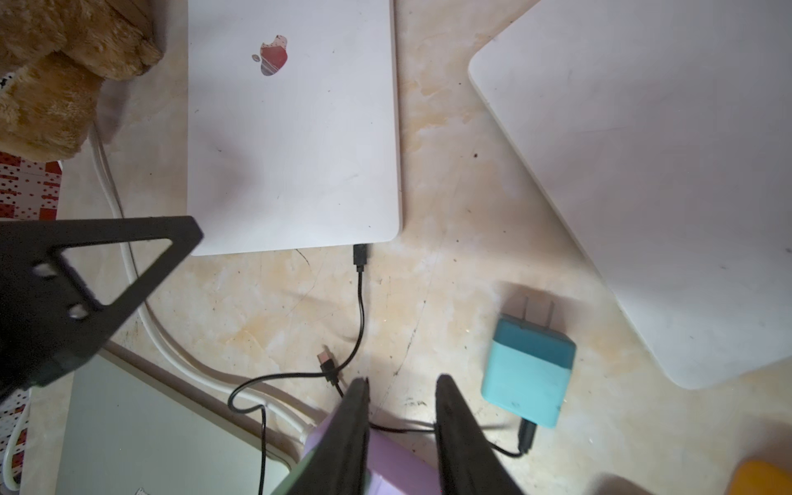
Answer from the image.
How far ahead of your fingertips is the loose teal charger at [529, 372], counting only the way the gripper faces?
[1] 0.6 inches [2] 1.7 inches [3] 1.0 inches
[2]
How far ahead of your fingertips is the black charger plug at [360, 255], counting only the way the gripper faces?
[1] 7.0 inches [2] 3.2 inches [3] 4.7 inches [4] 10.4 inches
[3]
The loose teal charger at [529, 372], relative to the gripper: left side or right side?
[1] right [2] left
[1]
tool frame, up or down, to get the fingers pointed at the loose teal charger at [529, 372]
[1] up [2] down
[2]
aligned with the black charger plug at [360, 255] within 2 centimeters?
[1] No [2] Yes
[1]
